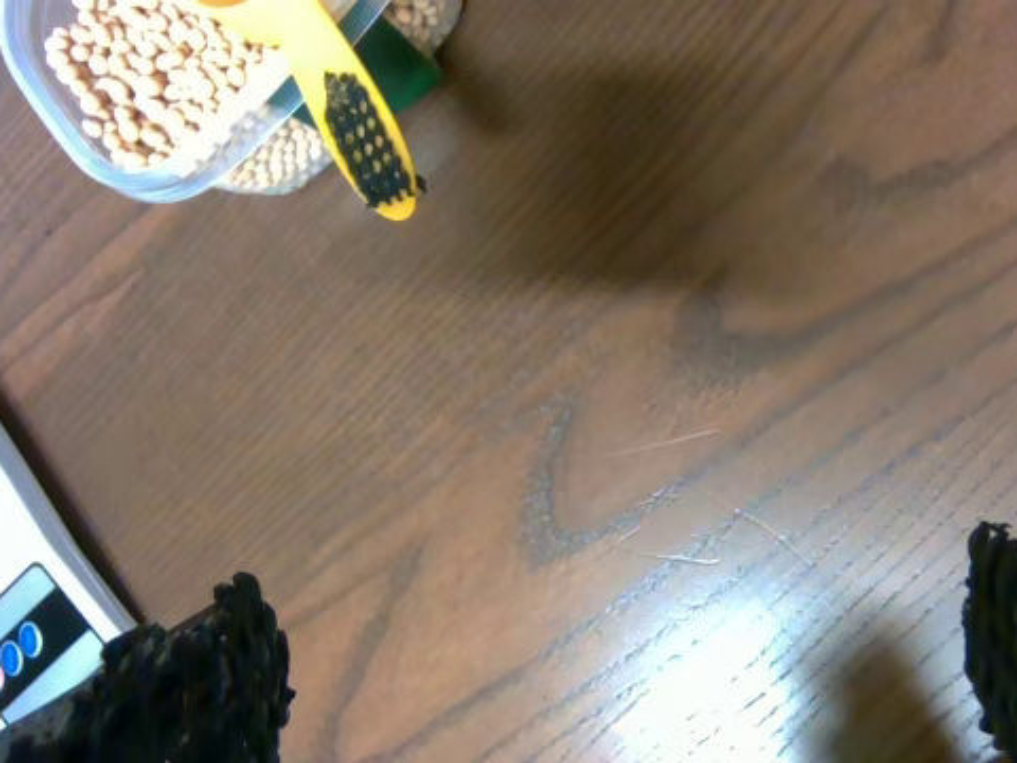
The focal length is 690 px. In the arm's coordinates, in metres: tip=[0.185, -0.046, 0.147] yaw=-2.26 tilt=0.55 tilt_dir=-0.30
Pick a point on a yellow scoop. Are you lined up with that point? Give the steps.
Yellow scoop: pixel (274, 30)
Going straight down, the gripper lands at: (702, 504)
Error right in the picture ≈ -0.127 m
Error up in the picture ≈ 0.153 m
Picture right, in the arm's axes = (cos(yaw), sin(yaw)) = (cos(-2.26), sin(-2.26)) = (-0.636, -0.772)
Picture up, in the arm's axes = (-sin(yaw), cos(yaw)) = (0.772, -0.636)
Move = error right · picture right + error up · picture up = -0.127 · (-0.636, -0.772) + 0.153 · (0.772, -0.636) = (0.199, 0.001) m
Target = tip + move = (0.185, -0.046) + (0.199, 0.001) = (0.384, -0.045) m
Length of the move = √(0.199² + 0.001²) = 0.199 m
Lined up (within 0.02 m)? 0.199 ≥ 0.02, so no
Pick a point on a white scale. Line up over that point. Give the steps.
White scale: pixel (24, 607)
Going straight down, the gripper lands at: (702, 504)
Error right in the picture ≈ -0.294 m
Error up in the picture ≈ -0.052 m
Picture right, in the arm's axes = (cos(yaw), sin(yaw)) = (cos(-2.26), sin(-2.26)) = (-0.636, -0.772)
Picture up, in the arm's axes = (-sin(yaw), cos(yaw)) = (0.772, -0.636)
Move = error right · picture right + error up · picture up = -0.294 · (-0.636, -0.772) + (-0.052) · (0.772, -0.636) = (0.147, 0.260) m
Target = tip + move = (0.185, -0.046) + (0.147, 0.260) = (0.332, 0.214) m
Length of the move = √(0.147² + 0.260²) = 0.299 m
Lined up to begin with (within 0.02 m)? 0.299 ≥ 0.02, so no
